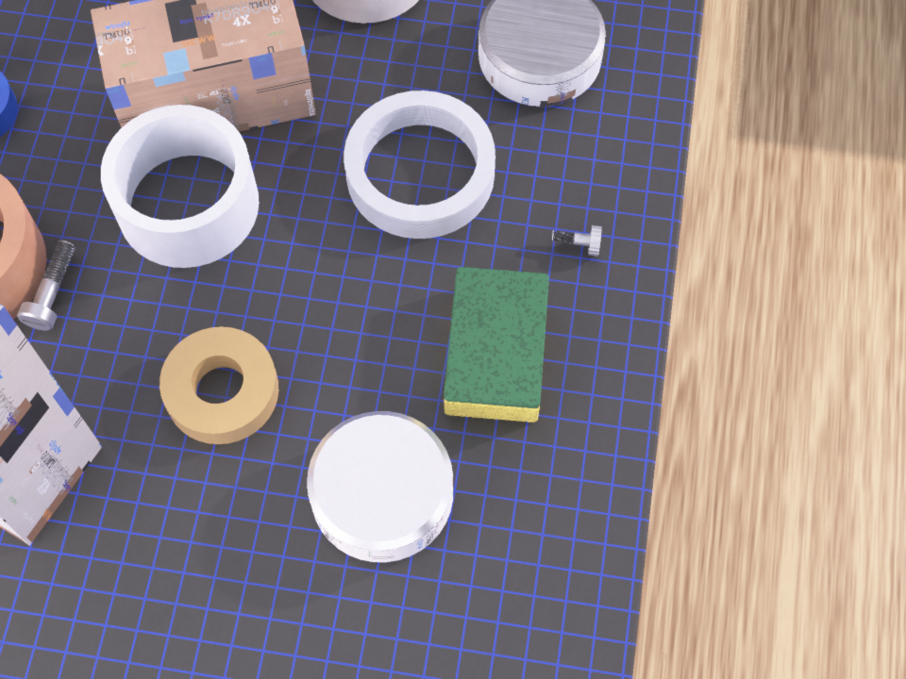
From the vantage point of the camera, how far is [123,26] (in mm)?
881

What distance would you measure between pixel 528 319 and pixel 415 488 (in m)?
0.13

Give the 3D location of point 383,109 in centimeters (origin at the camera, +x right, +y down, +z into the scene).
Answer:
(-4.6, -15.2, 92.2)

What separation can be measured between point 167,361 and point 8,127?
0.22 m

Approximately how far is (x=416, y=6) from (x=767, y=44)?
3.190 ft

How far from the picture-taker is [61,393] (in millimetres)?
768

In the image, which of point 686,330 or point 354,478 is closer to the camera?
point 354,478

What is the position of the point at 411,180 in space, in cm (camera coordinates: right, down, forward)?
(-2.7, -10.6, 92.8)

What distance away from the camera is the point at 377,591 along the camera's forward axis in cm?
81.6

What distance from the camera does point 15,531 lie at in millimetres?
800

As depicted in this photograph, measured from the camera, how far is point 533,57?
0.93 m

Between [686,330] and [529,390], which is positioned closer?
[529,390]

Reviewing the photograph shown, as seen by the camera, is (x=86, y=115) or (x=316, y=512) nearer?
(x=316, y=512)

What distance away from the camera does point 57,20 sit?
98.1 centimetres

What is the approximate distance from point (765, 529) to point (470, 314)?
827 millimetres

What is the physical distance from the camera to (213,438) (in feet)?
2.77

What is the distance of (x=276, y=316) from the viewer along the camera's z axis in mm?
888
